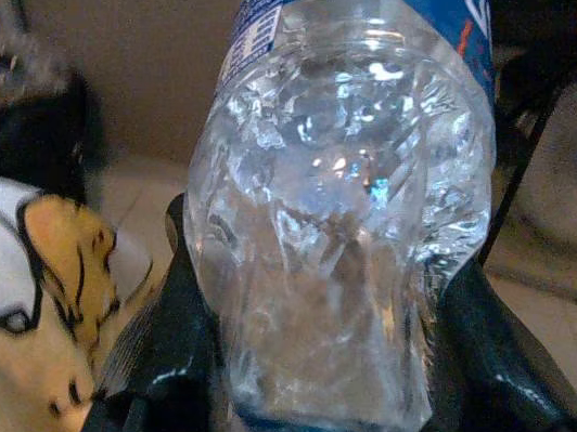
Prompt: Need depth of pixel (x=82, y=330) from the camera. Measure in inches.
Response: 11.7 in

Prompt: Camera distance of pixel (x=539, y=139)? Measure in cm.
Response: 88.5 cm

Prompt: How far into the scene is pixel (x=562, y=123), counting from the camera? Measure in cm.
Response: 89.1 cm

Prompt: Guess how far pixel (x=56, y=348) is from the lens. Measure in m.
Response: 0.265 m

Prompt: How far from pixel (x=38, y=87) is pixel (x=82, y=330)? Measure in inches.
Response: 27.1 in

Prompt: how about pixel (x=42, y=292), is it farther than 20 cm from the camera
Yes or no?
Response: Yes

